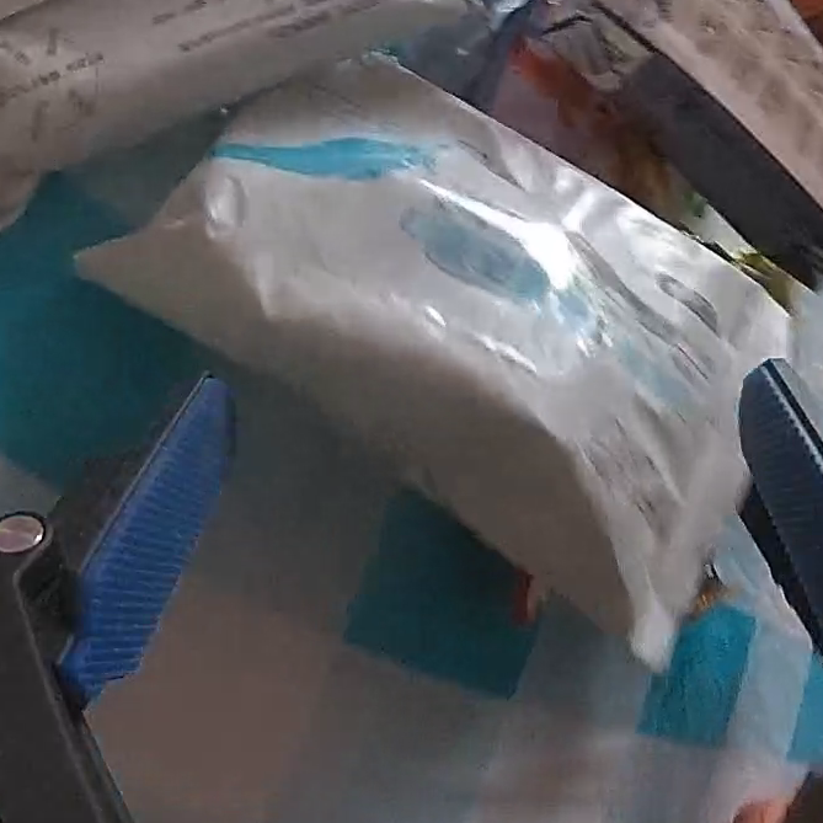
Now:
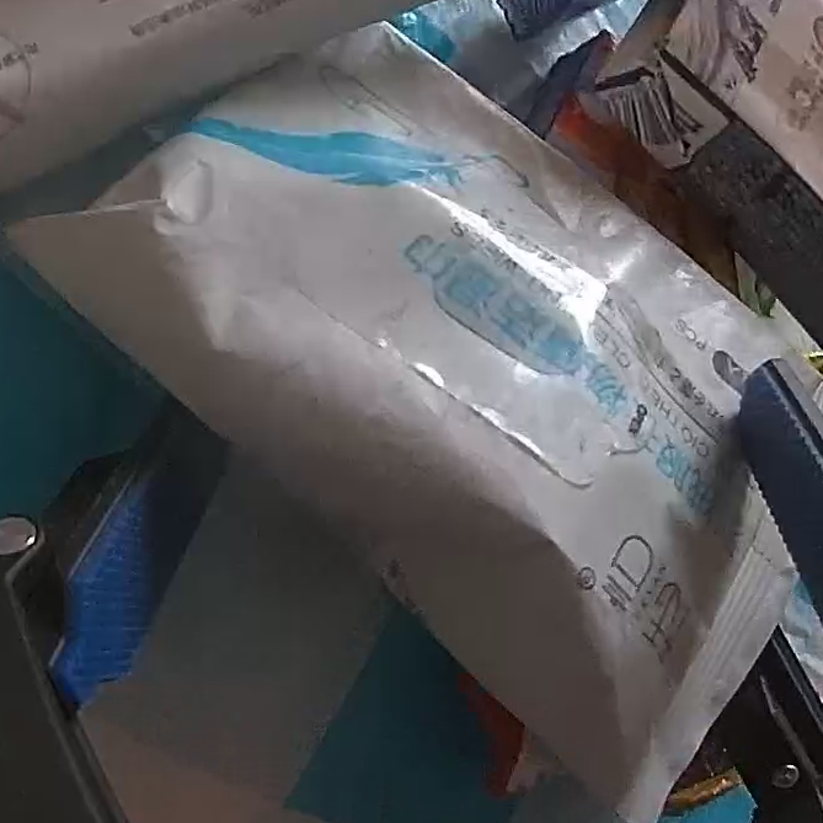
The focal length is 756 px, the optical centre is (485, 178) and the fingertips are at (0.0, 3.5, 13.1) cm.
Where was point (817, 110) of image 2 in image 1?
[722, 40]
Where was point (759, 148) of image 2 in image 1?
[676, 73]
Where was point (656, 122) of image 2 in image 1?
[592, 56]
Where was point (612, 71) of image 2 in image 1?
[553, 20]
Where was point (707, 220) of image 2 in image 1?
[639, 133]
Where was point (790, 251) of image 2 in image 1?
[708, 154]
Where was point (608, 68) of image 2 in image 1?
[550, 17]
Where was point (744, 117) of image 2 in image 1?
[663, 49]
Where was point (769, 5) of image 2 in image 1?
out of view
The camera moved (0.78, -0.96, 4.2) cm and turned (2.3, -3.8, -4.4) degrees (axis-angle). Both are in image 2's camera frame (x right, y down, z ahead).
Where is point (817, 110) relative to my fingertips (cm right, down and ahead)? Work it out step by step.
Same point in image 1: (722, 40)
Lens distortion: too large to triangulate
Estimated depth ≈ 15.6 cm
Right of the camera ≈ 7.4 cm
Down from the camera ≈ -1.5 cm
From the fingertips = (right, down, depth) − fingertips = (7.4, -1.5, 15.6) − (0.0, 3.5, 13.1) = (7.4, -5.0, 2.5) cm
Between the fingers? no
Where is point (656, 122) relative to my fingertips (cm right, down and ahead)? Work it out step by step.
Same point in image 1: (592, 56)
Lens distortion: small
Corrected for the turn = (592, 56) rotated by (-2.3, 3.8, 4.4) degrees = (651, 96)
Parallax in y = 96 − 122 = -26 px
Pixels from centre = 96 − 178 = -82 px
Depth = (focal length × move down − pixels from centre × move ahead) ÷ parallax = (756 × (-0.96) − (-82) × 4.2) ÷ (-26) = (-725.76 − (-344.4)) ÷ (-26) = -381.36 ÷ (-26) = 14.7 cm
Right of the camera = (x − centre x) × depth ÷ focal length = (656 − 485) × 14.7 ÷ 756 = 3.3 cm
Down from the camera = (y − centre y) × depth ÷ focal length = (122 − 178) × 14.7 ÷ 756 = -1.1 cm
From the fingertips = (right, down, depth) − fingertips = (3.3, -1.1, 14.7) − (0.0, 3.5, 13.1) = (3.3, -4.6, 1.6) cm
Between the fingers? no
